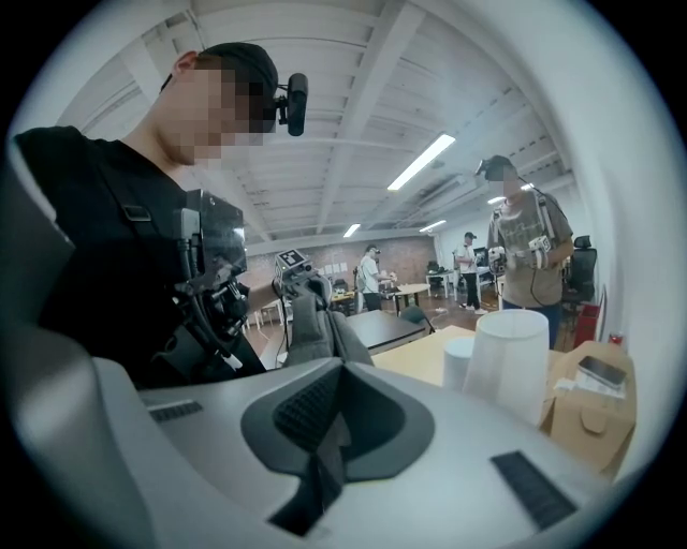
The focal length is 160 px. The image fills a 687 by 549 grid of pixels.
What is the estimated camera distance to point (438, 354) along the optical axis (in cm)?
71.1

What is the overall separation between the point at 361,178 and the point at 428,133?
1393 millimetres

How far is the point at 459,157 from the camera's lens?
209.4 cm

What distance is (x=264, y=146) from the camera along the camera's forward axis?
166.1 cm

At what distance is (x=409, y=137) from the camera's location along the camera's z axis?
5.982ft

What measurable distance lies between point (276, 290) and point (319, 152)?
93.70 inches

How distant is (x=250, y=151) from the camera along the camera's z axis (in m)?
1.670

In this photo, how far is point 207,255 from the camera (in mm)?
122

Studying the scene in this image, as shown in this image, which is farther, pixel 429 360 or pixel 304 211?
pixel 304 211

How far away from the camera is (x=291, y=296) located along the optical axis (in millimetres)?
392

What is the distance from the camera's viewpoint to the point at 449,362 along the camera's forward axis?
384 mm

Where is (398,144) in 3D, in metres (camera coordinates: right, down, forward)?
(0.828, -1.910, 1.949)

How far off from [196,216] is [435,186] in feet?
13.742

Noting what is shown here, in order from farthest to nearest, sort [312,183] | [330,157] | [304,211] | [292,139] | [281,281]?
[304,211], [312,183], [330,157], [292,139], [281,281]

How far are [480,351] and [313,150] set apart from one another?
261.7 cm

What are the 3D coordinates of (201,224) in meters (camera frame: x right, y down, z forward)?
(-0.124, -0.042, 0.111)

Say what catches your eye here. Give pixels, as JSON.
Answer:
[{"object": "bag", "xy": [312, 323]}]

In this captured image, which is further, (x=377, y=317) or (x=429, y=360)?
(x=377, y=317)
